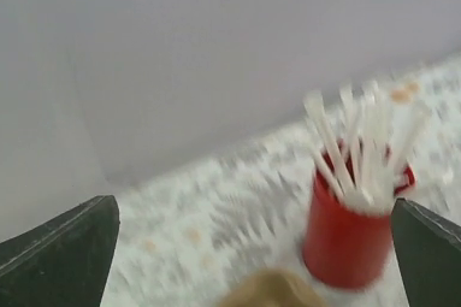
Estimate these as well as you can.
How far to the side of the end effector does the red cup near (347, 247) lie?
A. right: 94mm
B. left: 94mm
A
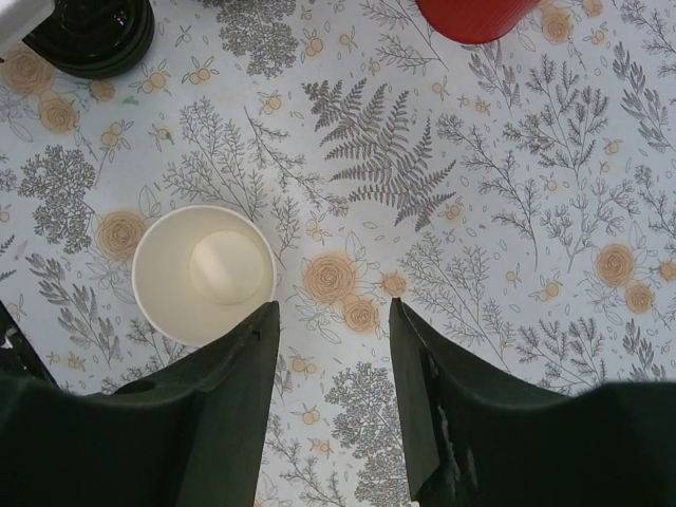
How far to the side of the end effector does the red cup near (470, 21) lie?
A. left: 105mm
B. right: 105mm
B
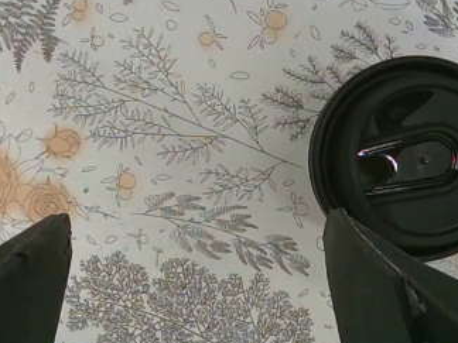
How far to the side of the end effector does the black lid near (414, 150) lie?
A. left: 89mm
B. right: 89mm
B
